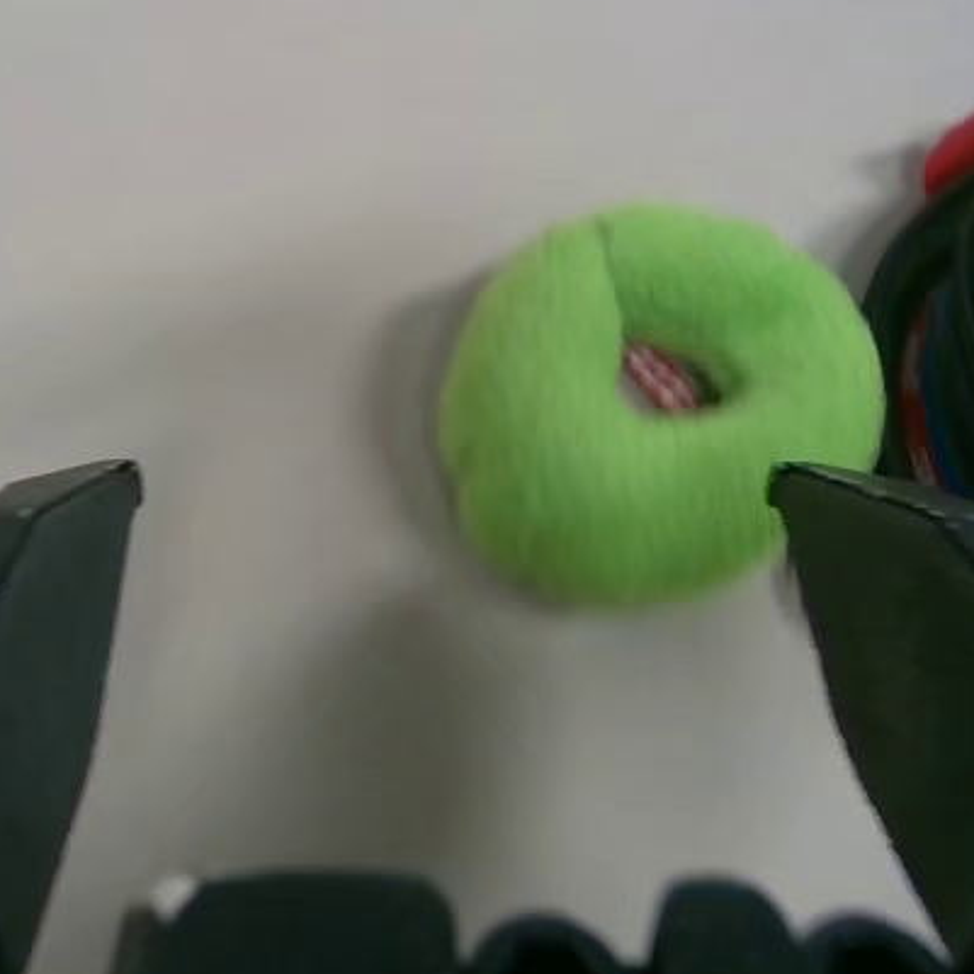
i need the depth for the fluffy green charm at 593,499 About 127 mm from the camera.
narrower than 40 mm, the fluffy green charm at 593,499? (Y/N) N.
